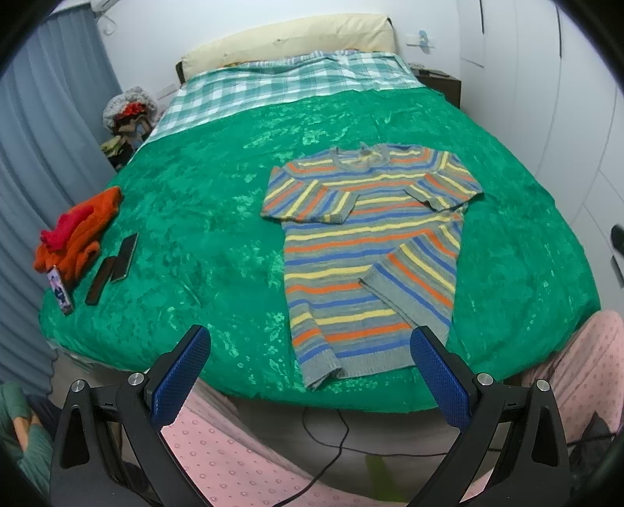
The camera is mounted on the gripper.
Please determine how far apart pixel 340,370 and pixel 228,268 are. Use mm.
Approx. 254 mm.
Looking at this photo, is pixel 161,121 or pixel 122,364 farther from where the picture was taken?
Pixel 161,121.
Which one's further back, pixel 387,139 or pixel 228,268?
Pixel 387,139.
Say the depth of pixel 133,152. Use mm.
Approx. 1543 mm.
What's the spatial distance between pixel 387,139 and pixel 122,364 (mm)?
Approx. 838 mm.
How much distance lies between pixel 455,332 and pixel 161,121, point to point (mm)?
Approx. 1912 mm.
